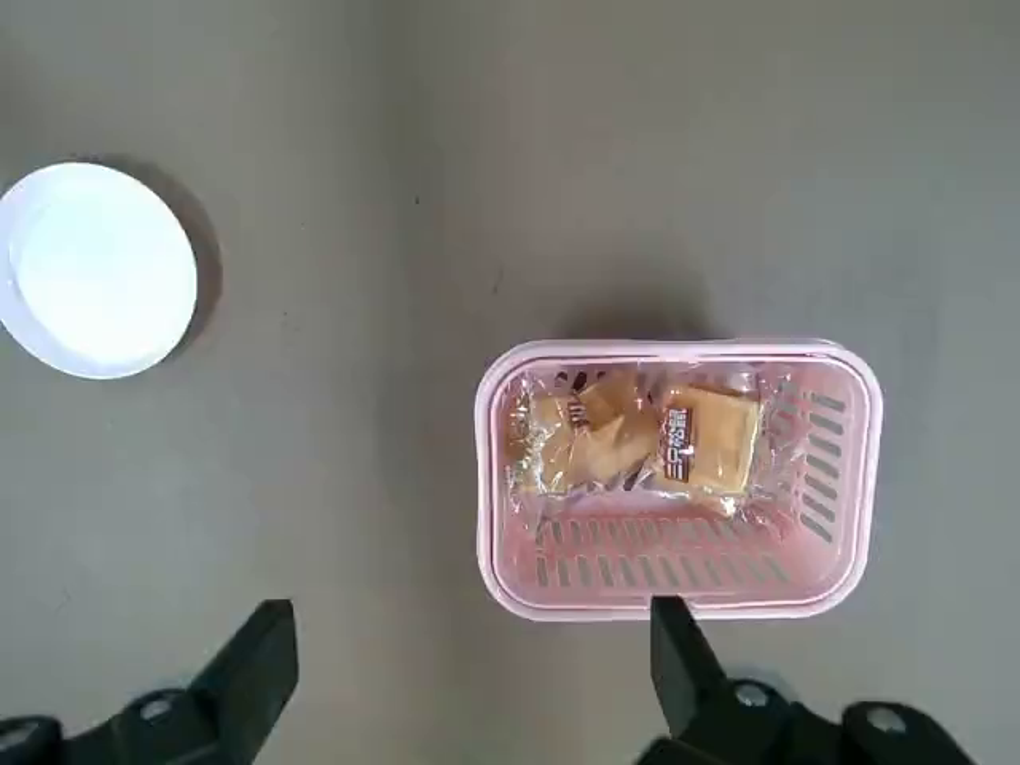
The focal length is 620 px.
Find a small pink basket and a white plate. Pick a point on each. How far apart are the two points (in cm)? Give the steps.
Small pink basket: pixel (596, 564), depth ≈ 49.6 cm
White plate: pixel (98, 270), depth ≈ 54.4 cm
Difference across the image ≈ 50.1 cm
Depth difference = 54.4 - 49.6 = 4.8 cm
Straight-line distance = √(difference across the image² + depth difference²) = √(50.1² + 4.8²) = 50.3 cm
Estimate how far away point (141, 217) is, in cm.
53.3
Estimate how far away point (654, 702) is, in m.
0.620
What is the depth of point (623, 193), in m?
0.535
